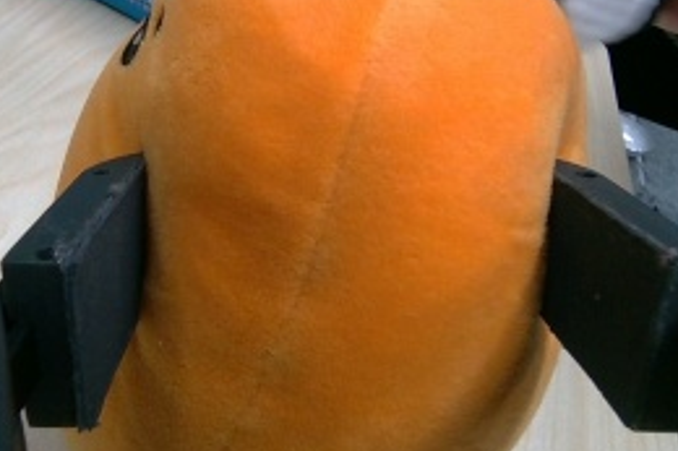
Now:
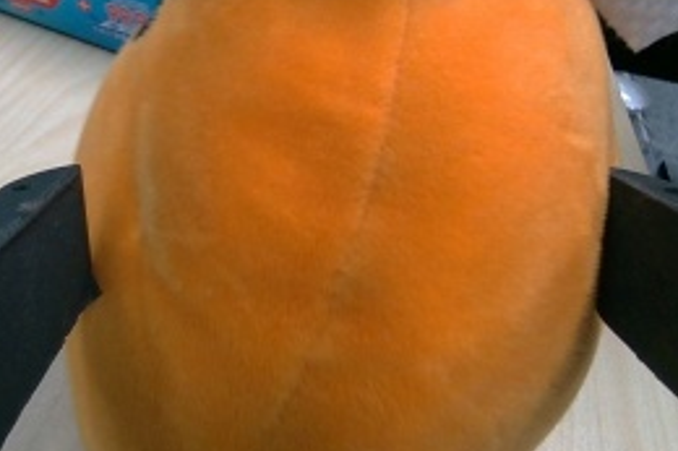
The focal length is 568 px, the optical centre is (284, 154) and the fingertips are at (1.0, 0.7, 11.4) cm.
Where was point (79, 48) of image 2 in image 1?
[107, 14]
